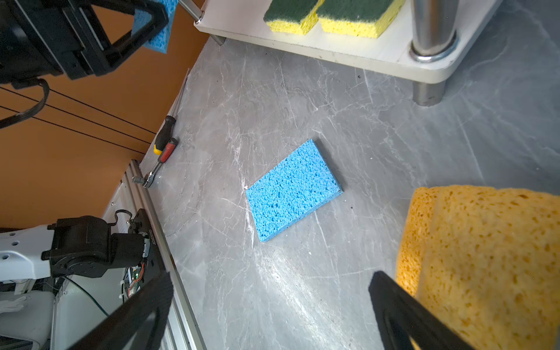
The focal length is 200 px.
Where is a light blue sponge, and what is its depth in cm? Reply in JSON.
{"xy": [300, 185], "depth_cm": 24.3}
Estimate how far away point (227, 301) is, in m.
0.276
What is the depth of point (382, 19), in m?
0.164
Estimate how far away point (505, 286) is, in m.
0.102
